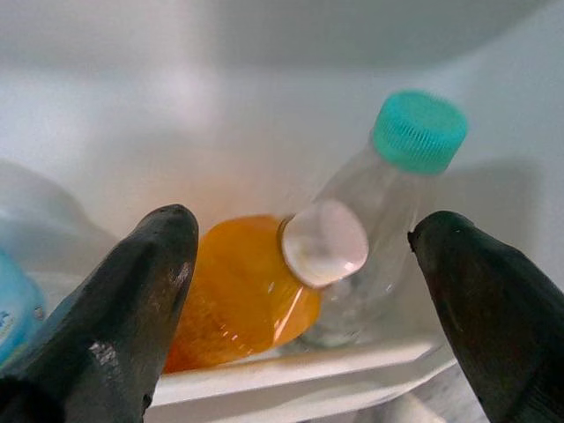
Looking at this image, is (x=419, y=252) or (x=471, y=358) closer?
(x=471, y=358)

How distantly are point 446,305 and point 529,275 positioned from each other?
24 millimetres

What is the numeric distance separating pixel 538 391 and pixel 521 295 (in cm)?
1.6

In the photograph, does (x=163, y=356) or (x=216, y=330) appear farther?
(x=216, y=330)

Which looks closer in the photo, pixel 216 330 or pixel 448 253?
pixel 448 253

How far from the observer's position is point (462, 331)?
0.081 meters

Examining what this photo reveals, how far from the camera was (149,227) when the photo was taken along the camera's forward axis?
82mm

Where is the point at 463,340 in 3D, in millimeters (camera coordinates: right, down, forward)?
(41, 30, 80)

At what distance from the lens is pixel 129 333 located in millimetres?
61

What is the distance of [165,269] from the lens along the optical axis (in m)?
0.073

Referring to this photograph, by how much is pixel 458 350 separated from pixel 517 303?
0.023 metres

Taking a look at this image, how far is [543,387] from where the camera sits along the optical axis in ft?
0.198

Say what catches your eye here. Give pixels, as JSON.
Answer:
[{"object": "clear teal-capped bottle", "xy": [388, 211]}, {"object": "orange bottle", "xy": [242, 295]}]

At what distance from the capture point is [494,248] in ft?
0.247

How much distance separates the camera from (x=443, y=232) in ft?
0.291

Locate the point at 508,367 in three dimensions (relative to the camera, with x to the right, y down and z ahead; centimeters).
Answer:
(4.3, 3.0, 6.7)

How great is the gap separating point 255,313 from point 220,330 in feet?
0.043

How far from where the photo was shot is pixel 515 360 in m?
0.065
